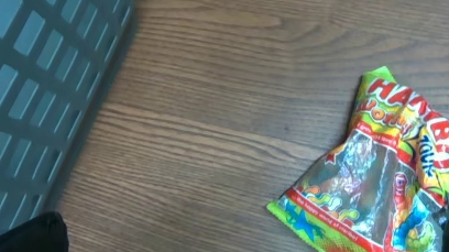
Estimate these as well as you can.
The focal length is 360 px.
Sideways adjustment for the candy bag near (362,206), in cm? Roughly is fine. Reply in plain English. The left/right gap between the gripper fingers and the candy bag near (362,206) measures 8 centimeters right.
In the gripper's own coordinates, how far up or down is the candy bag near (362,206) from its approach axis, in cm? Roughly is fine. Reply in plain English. In the gripper's frame, the vertical correction needed to align with the candy bag near (362,206) is 11 centimeters down.
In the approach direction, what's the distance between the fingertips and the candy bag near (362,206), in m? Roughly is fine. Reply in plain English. Measured along the approach axis, the fingertips are short of the candy bag near (362,206) by 0.14 meters.
